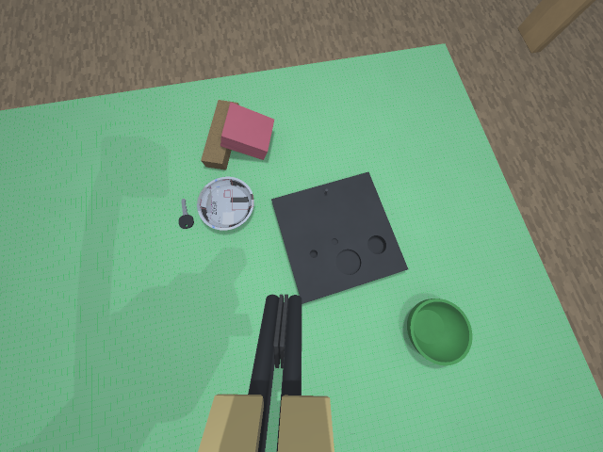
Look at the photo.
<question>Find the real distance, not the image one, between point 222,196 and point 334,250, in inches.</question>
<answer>7.8</answer>
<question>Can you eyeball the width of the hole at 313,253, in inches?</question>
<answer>0.5</answer>
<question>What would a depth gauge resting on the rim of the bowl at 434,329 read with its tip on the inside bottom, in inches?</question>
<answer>1.2</answer>
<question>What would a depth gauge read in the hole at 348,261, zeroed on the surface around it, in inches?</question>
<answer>0.3</answer>
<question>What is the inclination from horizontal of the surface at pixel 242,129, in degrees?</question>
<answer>20</answer>
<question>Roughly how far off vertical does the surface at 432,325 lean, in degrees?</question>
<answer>90</answer>
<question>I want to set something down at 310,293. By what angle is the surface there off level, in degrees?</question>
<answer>0</answer>
